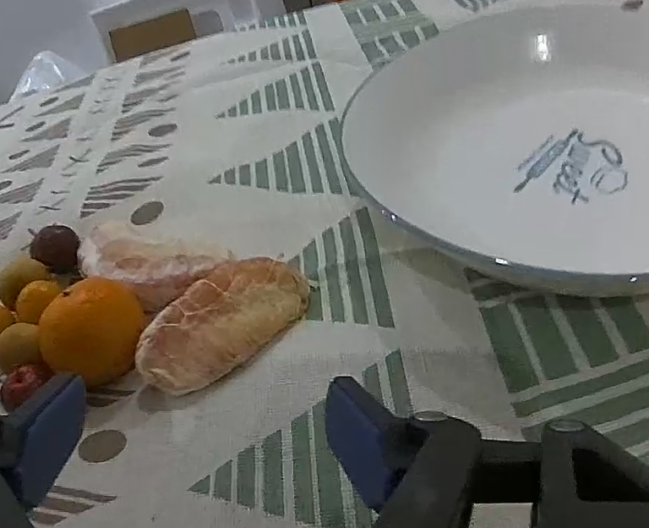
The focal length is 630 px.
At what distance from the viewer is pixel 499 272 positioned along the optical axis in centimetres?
18.6

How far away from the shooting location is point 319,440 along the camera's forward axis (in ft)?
0.628

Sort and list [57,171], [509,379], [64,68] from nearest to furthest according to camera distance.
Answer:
[509,379] → [57,171] → [64,68]

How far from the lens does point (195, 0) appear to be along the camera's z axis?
62.30 inches

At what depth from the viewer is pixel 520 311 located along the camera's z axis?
0.696 ft

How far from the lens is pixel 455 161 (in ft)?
0.902

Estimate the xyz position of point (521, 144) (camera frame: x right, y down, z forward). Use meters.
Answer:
(0.091, -0.053, 0.275)

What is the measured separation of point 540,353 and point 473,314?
29 mm

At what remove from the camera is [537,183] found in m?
0.254

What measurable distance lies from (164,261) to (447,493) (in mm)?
201

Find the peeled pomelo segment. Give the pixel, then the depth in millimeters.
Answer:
(221, 324), 222 millimeters

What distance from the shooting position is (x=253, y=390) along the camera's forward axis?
212 mm

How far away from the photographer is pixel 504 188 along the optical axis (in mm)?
256

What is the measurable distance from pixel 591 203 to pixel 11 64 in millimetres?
1864

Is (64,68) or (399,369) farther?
(64,68)

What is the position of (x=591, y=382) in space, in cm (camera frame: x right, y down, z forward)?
(8.5, 3.7, 18.4)

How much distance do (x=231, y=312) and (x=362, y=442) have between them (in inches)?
5.03

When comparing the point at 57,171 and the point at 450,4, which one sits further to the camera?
the point at 450,4
